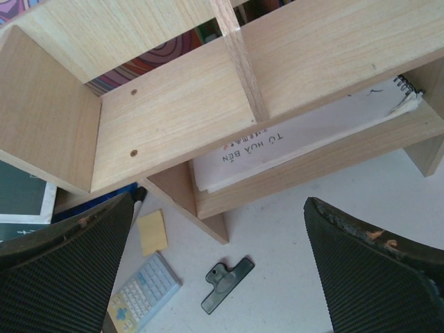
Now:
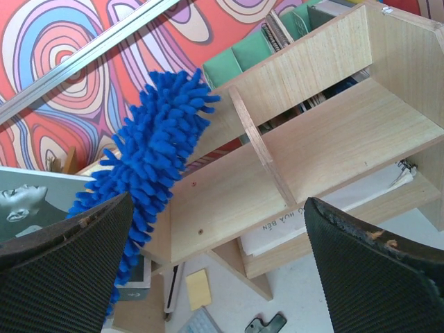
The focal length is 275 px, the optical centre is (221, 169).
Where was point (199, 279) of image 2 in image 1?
[153, 221]
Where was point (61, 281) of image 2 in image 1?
on the gripper
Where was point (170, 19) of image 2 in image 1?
out of view
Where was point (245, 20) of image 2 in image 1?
out of view
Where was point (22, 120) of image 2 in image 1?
out of view
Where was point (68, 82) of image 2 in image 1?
out of view
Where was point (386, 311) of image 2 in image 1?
on the gripper
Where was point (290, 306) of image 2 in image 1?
[259, 250]
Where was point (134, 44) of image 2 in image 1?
out of view
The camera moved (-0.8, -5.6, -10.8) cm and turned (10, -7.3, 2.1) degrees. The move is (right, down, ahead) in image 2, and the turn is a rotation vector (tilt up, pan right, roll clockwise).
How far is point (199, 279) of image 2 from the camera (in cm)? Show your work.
Match in image 1: (153, 221)
Lens distortion: small
With the camera's turn undone = (153, 221) rotated by (-10, 7.3, -2.1) degrees = (190, 273)
Disparity in x = 190 − 199 = -9 px, too small to triangulate
Depth by eye ≈ 62.3 cm
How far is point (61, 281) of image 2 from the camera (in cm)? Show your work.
Match in image 1: it moves with the camera, so can't triangulate
Depth by eye ≈ 8.4 cm
